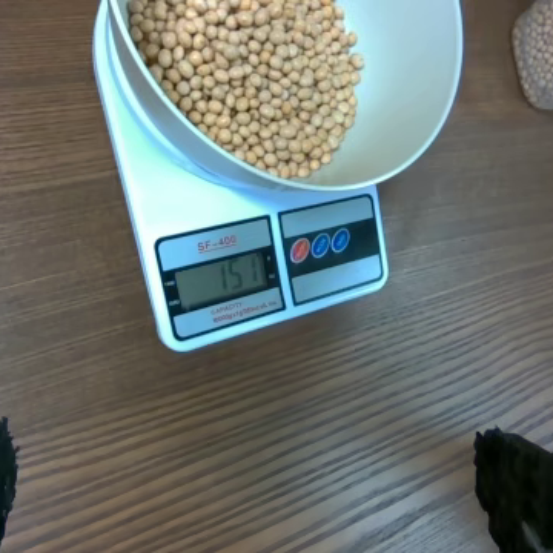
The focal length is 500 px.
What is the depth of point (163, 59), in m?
0.224
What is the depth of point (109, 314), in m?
0.264
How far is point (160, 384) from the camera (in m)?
0.273
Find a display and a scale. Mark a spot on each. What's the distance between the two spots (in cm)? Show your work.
Display: at (231, 277), depth ~ 27.3 cm
Scale: at (258, 255), depth ~ 27.9 cm
Difference across the image ~ 1.9 cm
Depth difference = 27.9 - 27.3 = 0.6 cm
Distance = sqrt(difference across the image**2 + depth difference**2) = sqrt(1.9**2 + 0.6**2) = 2.0 cm
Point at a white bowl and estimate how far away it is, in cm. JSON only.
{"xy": [407, 29], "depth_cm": 25.8}
